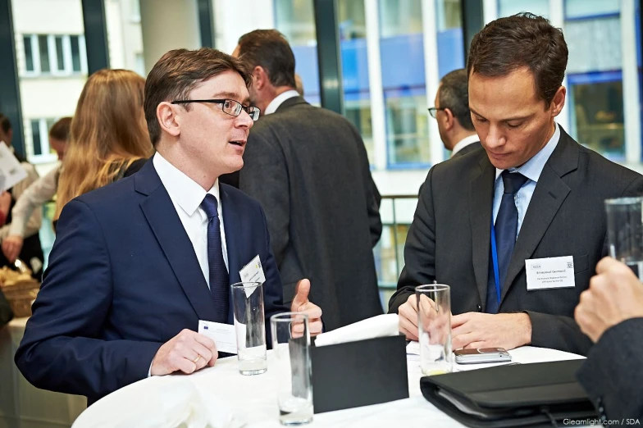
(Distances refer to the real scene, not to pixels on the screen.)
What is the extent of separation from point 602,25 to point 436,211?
4922 mm

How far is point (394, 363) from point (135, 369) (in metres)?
0.74

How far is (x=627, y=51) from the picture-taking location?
6805 millimetres

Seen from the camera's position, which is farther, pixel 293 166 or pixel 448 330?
pixel 293 166

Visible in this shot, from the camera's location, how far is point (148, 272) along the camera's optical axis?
2.23 metres

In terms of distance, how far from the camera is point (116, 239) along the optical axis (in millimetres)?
2225

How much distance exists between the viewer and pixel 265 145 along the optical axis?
3.65m

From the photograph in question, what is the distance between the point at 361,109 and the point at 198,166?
565 centimetres

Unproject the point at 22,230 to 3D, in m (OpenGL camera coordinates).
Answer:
(-1.95, -0.11, -5.03)

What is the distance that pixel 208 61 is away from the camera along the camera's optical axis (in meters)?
2.45

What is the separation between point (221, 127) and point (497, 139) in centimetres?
85

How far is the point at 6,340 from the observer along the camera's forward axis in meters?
4.20

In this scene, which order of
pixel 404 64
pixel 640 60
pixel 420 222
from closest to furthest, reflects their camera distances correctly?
pixel 420 222, pixel 640 60, pixel 404 64

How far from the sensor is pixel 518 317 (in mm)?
2100

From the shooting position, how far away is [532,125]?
90.5 inches

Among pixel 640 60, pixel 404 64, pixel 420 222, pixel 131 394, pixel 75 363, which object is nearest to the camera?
pixel 131 394

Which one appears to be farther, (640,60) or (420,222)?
(640,60)

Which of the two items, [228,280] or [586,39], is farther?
[586,39]

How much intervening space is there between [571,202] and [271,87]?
2.05 metres

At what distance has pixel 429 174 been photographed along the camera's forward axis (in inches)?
106

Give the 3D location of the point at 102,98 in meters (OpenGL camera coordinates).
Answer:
(-0.99, 0.52, -3.47)

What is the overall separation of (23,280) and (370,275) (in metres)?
1.99

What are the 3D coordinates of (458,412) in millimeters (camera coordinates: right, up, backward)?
(276, -398, -1547)
